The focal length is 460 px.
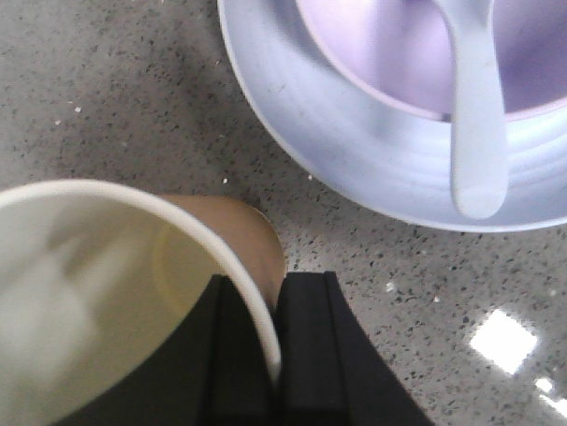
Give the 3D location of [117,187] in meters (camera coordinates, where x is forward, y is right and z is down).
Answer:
(0.088, -0.032, -0.005)

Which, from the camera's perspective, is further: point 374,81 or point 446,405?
point 446,405

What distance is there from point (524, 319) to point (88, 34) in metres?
0.273

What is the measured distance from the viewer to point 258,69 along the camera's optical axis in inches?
8.66

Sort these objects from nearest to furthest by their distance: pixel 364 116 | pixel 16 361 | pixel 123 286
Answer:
1. pixel 16 361
2. pixel 123 286
3. pixel 364 116

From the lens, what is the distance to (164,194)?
25.3 cm

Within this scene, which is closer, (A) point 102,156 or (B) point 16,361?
(B) point 16,361

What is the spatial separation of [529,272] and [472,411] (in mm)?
72

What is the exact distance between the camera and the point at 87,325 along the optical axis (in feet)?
0.534

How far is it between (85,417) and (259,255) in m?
0.100

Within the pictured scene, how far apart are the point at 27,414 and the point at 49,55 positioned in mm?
210

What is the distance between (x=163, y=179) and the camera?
254 mm

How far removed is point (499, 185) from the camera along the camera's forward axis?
0.154 meters

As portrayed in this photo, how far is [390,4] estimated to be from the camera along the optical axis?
21.2 centimetres

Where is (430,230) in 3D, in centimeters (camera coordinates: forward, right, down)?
(23.0, 7.2, 0.9)

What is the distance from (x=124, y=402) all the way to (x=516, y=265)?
0.206m

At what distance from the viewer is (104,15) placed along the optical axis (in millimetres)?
256

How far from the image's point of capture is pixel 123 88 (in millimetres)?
256

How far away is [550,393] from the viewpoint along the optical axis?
22.4 centimetres

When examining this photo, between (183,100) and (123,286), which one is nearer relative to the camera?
(123,286)

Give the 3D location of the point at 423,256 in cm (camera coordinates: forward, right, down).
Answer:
(23.1, 6.9, 2.1)

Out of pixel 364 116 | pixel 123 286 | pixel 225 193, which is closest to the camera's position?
pixel 123 286

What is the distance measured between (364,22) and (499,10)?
0.194 ft
